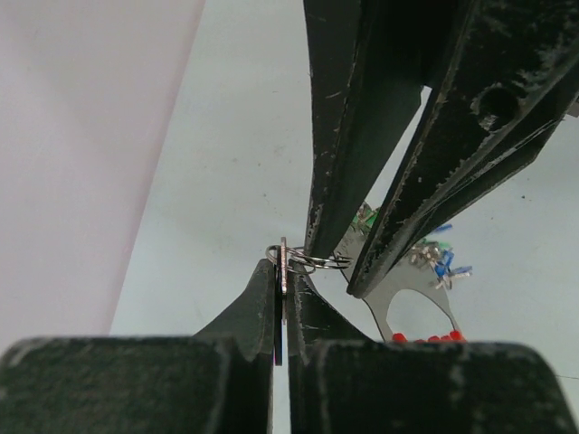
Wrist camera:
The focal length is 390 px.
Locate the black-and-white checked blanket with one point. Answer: Black-and-white checked blanket not visible.
Could you tell me how far apart the spot at pixel <551, 29> and the spot at pixel <576, 21> really are, in millimeters? No need to be exact. Leave out the unit. Answer: 4
Find the flat silver tag. Give the pixel, then the depth in millimeters. Answer: <283, 282>, 115 mm
In the actual world, the spot at pixel <7, 226> is how far from the spot at pixel <486, 293>, in millimeters? No need to be exact. Leave out the unit. Answer: 621
